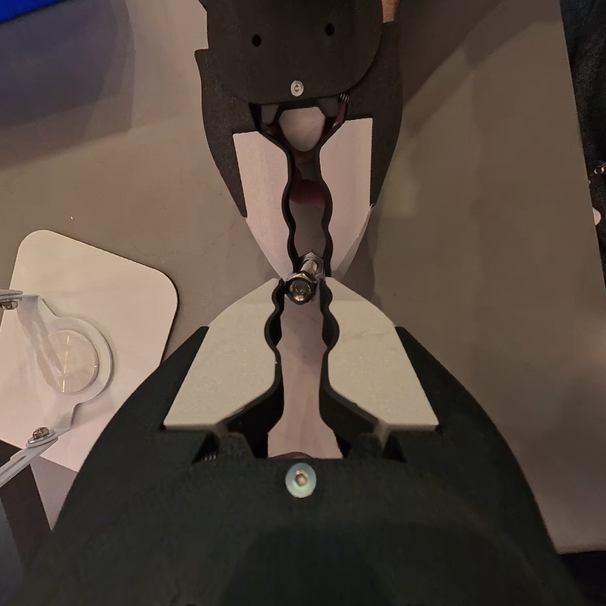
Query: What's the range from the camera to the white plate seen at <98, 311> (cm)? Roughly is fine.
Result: Roughly 25 centimeters.
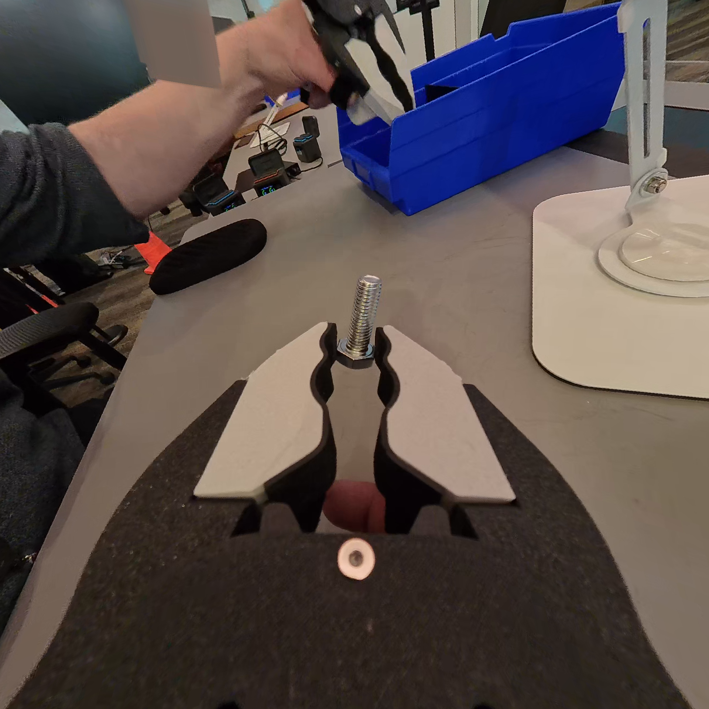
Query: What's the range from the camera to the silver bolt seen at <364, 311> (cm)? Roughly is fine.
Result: Roughly 12 centimeters.
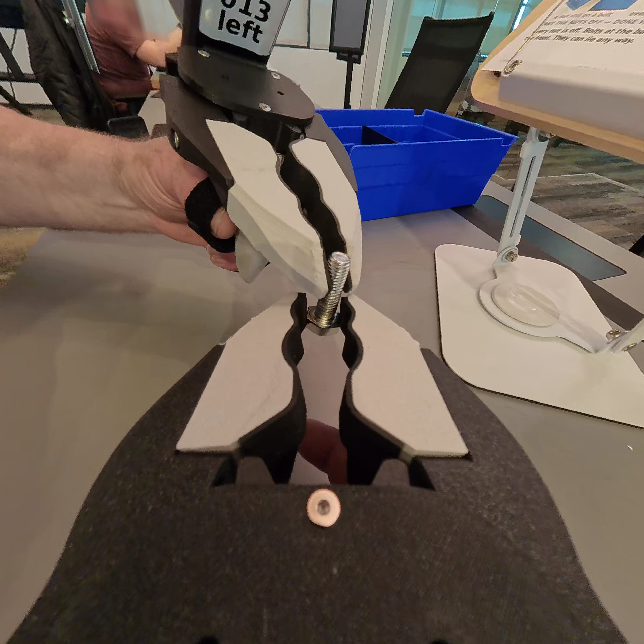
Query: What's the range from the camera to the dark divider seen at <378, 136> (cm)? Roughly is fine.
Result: Roughly 46 centimeters.
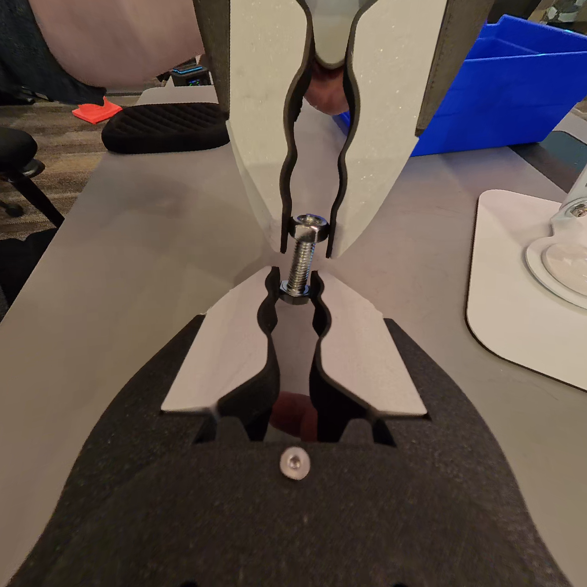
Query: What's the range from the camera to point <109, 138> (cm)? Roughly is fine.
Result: Roughly 34 centimeters.
